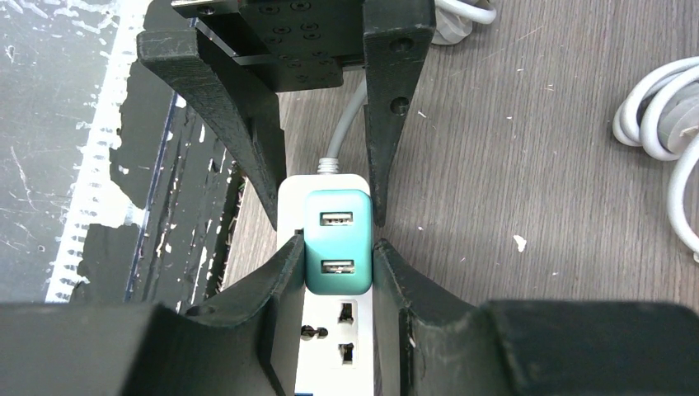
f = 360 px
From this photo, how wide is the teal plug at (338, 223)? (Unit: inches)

It measures about 1.0 in.

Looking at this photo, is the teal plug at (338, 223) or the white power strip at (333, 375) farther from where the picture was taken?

The white power strip is further.

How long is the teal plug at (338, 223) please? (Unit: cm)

Around 3.9 cm, longest side.

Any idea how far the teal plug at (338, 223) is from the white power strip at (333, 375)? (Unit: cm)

approx 8.8 cm

